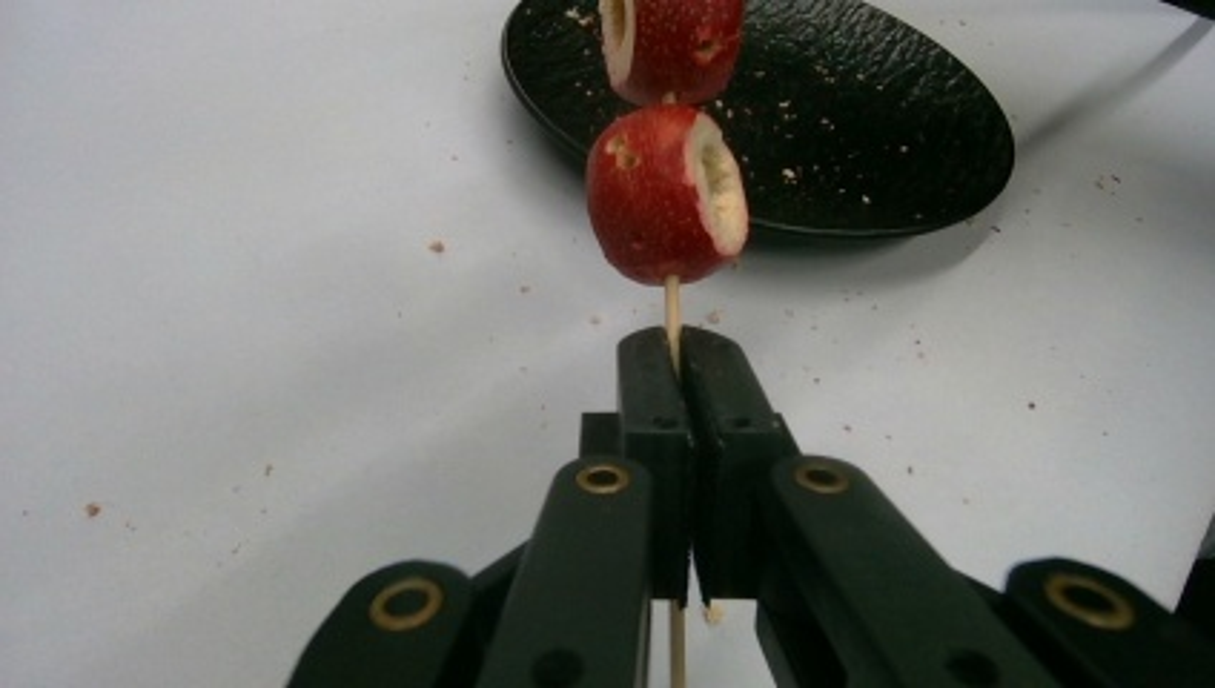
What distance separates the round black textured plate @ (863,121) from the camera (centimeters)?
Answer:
26.2 cm
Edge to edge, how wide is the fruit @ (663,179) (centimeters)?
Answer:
2.4 cm
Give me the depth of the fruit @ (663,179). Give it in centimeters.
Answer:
9.0 cm
